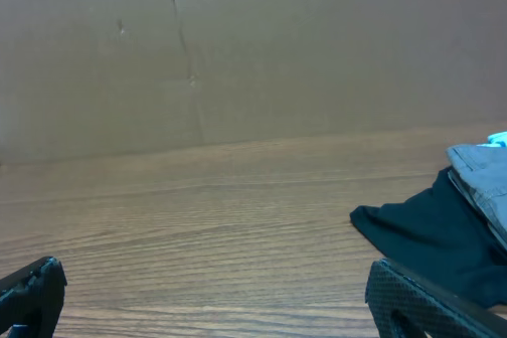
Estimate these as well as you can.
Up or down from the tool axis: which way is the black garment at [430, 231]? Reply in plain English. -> Move down.
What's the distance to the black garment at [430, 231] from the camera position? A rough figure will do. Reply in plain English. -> That's 13 inches.
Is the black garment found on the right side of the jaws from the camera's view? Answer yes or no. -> Yes
